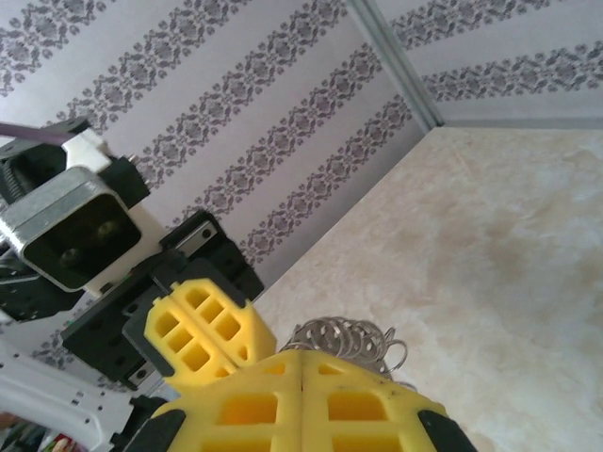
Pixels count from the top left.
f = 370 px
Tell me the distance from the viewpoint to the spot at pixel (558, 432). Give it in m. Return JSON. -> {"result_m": 0.305}
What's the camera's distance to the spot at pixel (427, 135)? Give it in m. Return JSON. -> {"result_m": 0.836}
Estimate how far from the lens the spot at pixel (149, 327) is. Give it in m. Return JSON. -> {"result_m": 0.171}
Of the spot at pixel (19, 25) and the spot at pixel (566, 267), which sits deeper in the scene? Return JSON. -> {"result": "spot at pixel (19, 25)"}
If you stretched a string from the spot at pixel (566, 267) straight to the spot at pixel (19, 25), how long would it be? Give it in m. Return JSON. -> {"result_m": 0.851}
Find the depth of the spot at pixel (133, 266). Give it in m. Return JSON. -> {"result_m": 0.207}
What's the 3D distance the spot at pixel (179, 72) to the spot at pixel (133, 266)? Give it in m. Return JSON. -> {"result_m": 0.586}
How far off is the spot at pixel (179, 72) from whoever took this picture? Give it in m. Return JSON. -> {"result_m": 0.684}
